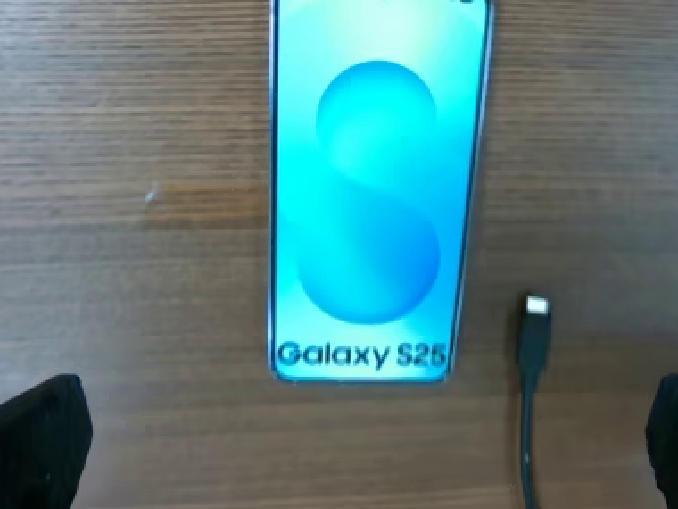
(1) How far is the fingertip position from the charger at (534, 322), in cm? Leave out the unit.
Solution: 14.6
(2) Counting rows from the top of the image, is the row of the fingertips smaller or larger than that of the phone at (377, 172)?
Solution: larger
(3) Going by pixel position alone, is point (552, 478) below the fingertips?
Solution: yes
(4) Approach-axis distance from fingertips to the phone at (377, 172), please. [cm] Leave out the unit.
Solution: 11.1
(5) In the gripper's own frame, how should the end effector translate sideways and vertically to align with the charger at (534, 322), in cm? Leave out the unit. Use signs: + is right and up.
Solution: (6.3, -6.9)
